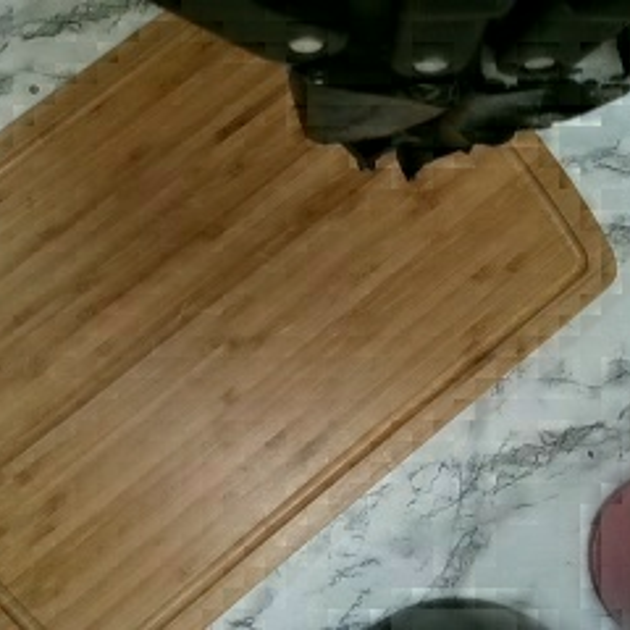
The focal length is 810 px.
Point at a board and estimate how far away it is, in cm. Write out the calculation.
Position in the image: (177, 355)
Edges: (44, 100), (348, 505)
Span in the image = √((348 − 44)² + (505 − 100)²) = 506 px
Physical span ≈ 29.4 cm
Distance from the camera = focal length × physical span ÷ span in the image = 810 × 29.4 ÷ 506 = 47.1 cm
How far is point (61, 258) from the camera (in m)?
0.467
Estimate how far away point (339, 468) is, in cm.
45.1
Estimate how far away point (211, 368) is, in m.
0.457
